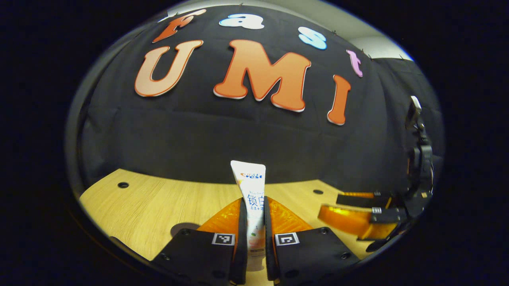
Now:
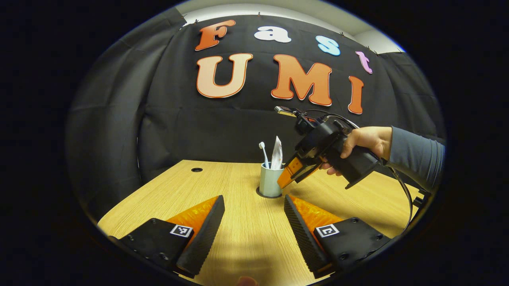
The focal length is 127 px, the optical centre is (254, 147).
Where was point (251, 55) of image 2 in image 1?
[201, 42]
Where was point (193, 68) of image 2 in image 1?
[141, 61]
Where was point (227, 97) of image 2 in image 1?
[159, 95]
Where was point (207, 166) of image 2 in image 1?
[136, 182]
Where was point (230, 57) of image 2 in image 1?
[178, 46]
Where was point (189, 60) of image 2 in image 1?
[142, 54]
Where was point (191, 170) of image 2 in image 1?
[118, 184]
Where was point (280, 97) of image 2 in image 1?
[226, 95]
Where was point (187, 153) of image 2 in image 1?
[123, 161]
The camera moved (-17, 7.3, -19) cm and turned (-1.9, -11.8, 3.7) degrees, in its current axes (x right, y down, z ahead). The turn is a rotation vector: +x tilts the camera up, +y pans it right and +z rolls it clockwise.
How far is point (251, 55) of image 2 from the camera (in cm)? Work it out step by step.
Match in image 1: (201, 42)
Lens distortion: too large to triangulate
Depth by eye ≈ 54.7 cm
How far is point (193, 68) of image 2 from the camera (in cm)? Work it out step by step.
Match in image 1: (141, 61)
Lens distortion: too large to triangulate
Depth by eye ≈ 55.1 cm
